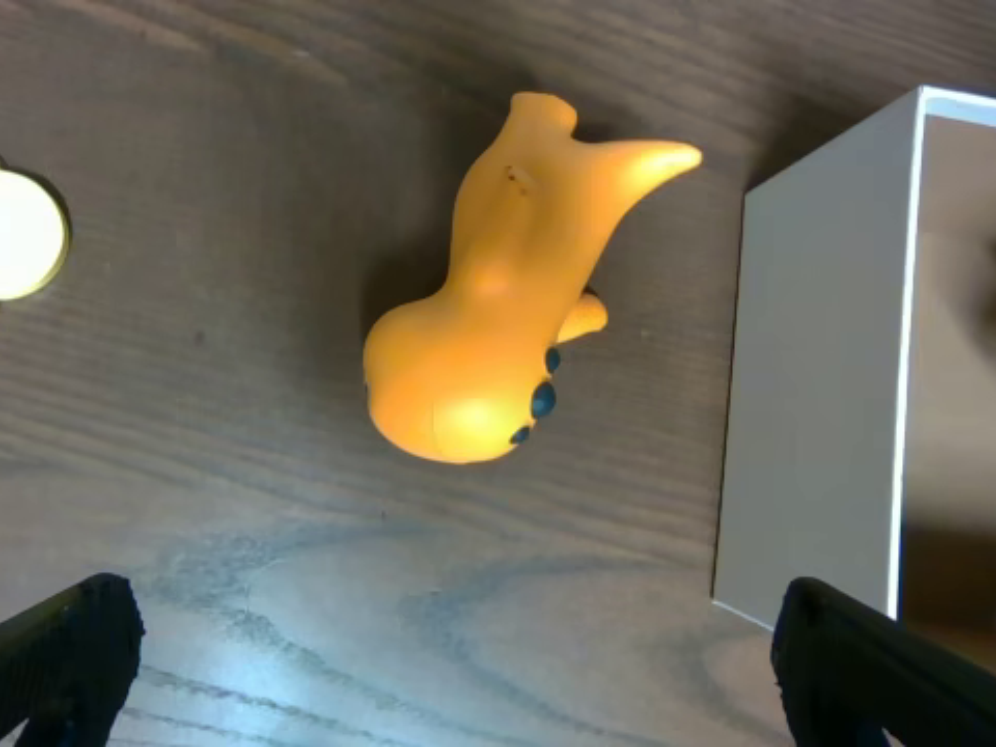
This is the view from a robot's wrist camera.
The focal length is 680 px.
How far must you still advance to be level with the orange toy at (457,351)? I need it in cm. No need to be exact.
13 cm
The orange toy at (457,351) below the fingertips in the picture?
nope
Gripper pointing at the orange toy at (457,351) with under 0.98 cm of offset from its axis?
nope
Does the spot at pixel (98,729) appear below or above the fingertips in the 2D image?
below
